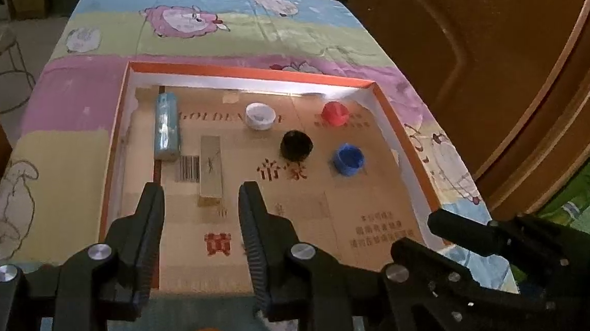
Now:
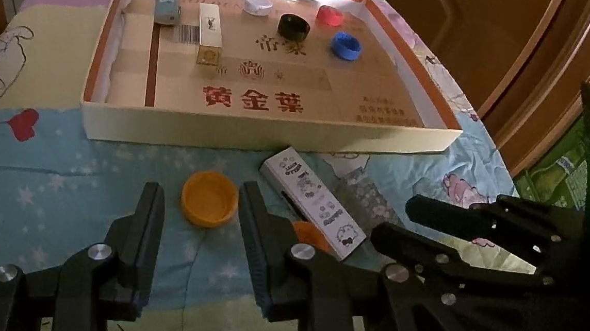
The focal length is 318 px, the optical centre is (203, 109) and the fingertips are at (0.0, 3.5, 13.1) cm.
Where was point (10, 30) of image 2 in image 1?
[14, 164]
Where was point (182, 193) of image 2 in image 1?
out of view
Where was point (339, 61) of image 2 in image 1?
[340, 178]
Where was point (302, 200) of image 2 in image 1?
out of view
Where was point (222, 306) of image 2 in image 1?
out of view
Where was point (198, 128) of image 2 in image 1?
[199, 282]
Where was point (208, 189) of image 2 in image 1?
out of view
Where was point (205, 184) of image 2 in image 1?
out of view
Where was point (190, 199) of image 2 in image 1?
out of view
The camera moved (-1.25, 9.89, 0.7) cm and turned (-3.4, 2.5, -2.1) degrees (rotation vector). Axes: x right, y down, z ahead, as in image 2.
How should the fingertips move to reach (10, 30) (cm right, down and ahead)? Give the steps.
Match in image 1: (14, 164)
Lens distortion: too large to triangulate
Estimated depth ≈ 23.4 cm
Right of the camera ≈ -16.9 cm
Down from the camera ≈ -7.0 cm
From the fingertips = (right, down, depth) - fingertips = (-16.9, -7.0, 23.4) - (0.0, 3.5, 13.1) = (-16.9, -10.5, 10.3) cm
Between the fingers? no
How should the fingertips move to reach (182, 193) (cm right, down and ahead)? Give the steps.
Match in image 1: out of view, so can't triangulate
Estimated depth ≈ 16.0 cm
Right of the camera = (x - centre x) × depth / focal length = (182 - 203) × 16.0 / 318 = -1.1 cm
Down from the camera = (y - centre y) × depth / focal length = (193 - 109) × 16.0 / 318 = 4.2 cm
From the fingertips = (right, down, depth) - fingertips = (-1.1, 4.2, 16.0) - (0.0, 3.5, 13.1) = (-1.1, 0.7, 2.9) cm
Between the fingers? no
